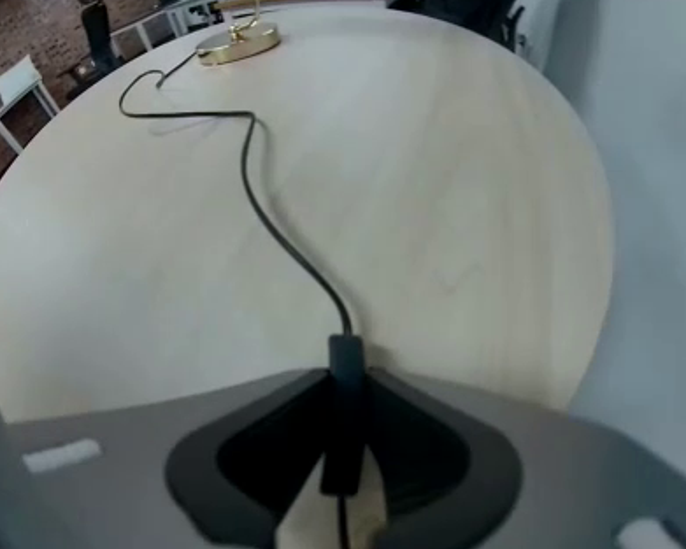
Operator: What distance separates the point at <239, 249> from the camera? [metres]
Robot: 0.157 m
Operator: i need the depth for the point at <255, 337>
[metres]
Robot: 0.132 m
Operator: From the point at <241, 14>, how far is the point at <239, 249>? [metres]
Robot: 1.303 m
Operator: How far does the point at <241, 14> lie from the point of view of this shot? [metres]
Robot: 0.780 m
